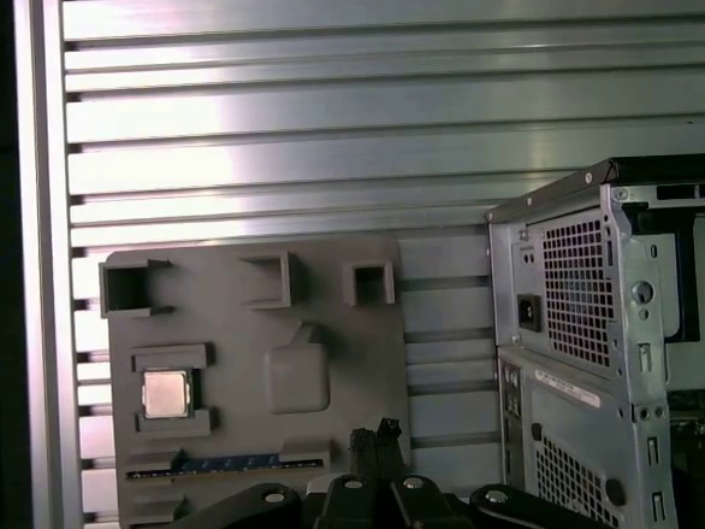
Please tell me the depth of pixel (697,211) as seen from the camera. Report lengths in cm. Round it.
21 centimetres
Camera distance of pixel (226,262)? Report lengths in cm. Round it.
36 centimetres
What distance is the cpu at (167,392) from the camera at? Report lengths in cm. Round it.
34 centimetres
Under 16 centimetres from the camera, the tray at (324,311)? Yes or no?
no
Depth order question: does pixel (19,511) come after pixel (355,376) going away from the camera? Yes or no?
yes
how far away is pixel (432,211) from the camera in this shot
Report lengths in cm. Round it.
37 centimetres
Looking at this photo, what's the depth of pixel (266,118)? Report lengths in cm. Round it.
37 centimetres
